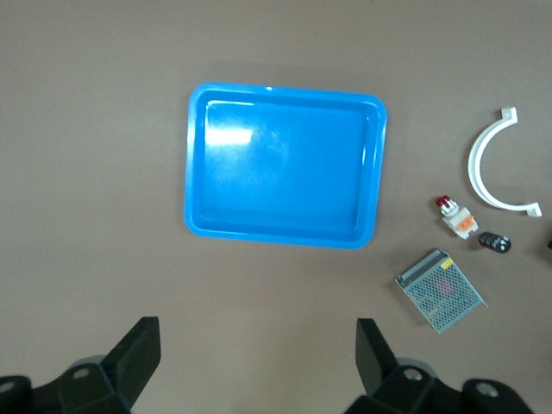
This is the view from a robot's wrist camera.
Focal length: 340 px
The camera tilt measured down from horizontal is 83 degrees.
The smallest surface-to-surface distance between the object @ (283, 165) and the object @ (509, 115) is 6.2 inches.
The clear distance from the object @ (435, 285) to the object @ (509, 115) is 4.4 inches.
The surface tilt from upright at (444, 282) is 84 degrees.
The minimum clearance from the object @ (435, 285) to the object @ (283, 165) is 3.8 inches.
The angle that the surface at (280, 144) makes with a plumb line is 90 degrees.
